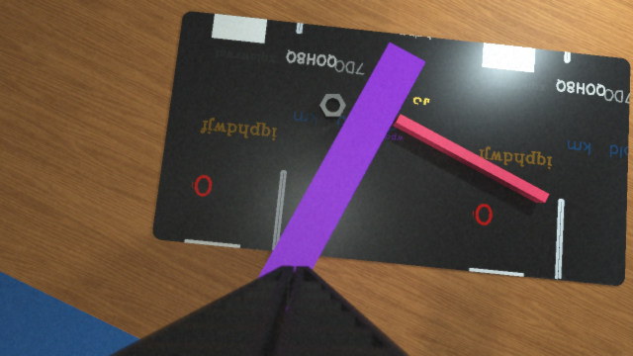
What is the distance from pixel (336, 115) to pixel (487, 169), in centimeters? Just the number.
18

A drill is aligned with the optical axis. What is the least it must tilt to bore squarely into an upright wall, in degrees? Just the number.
85

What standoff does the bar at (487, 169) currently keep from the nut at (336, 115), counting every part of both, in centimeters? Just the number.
6

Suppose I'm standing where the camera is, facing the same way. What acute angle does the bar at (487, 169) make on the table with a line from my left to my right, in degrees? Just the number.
29

